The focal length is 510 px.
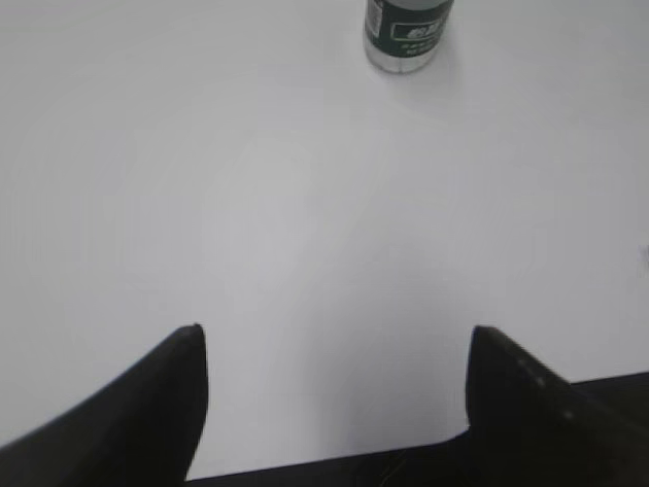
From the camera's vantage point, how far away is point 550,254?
35.6 cm

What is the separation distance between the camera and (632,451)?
7.1cm

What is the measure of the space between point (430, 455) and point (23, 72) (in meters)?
0.410

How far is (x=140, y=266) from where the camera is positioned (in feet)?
1.176

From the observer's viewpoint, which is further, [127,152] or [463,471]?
[127,152]

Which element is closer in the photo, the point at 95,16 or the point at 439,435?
the point at 439,435

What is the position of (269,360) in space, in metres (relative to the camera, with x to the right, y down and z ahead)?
(-0.037, 0.079, 0.342)

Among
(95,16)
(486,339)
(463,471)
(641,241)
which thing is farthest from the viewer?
(95,16)

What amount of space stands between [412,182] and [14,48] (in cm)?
33.0

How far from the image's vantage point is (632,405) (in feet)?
1.094

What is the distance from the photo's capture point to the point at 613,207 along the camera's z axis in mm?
362

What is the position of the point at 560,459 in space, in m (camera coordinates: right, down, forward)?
(0.035, 0.032, 0.077)

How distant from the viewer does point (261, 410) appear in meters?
0.335

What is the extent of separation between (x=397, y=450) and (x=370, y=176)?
0.187 metres

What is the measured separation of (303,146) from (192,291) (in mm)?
133

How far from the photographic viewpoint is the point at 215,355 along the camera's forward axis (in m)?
0.344

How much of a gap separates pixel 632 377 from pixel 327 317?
0.665 ft

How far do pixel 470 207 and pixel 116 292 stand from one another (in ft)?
0.840

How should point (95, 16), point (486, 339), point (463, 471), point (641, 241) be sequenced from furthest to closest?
point (95, 16)
point (641, 241)
point (463, 471)
point (486, 339)

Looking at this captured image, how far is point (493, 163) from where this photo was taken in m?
0.371

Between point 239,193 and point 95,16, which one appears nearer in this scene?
point 239,193

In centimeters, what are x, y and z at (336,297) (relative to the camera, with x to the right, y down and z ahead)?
(0.8, 3.7, 35.1)

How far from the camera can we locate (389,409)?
33.4cm
